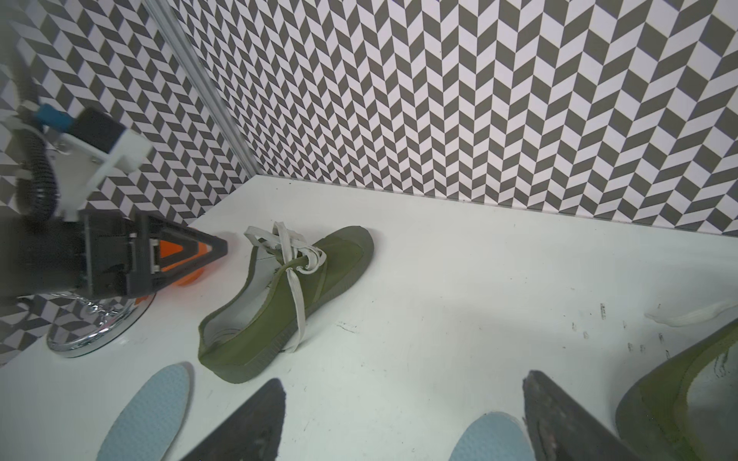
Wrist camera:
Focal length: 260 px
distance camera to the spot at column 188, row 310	39.6 cm
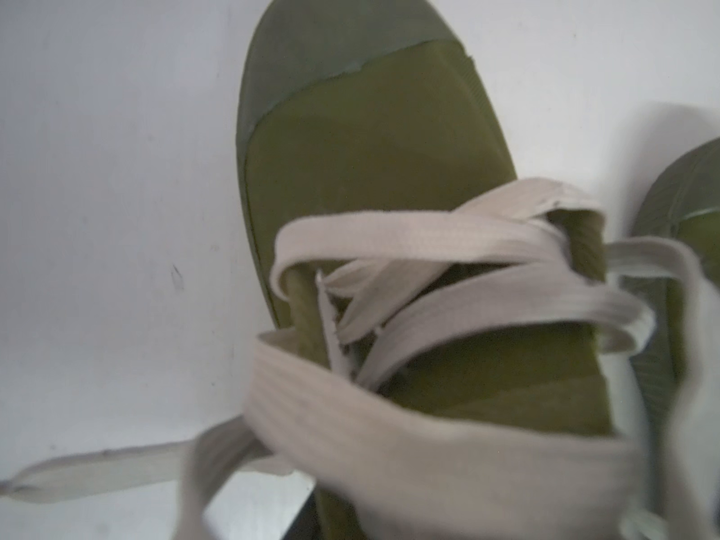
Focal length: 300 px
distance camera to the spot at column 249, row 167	11.9 cm
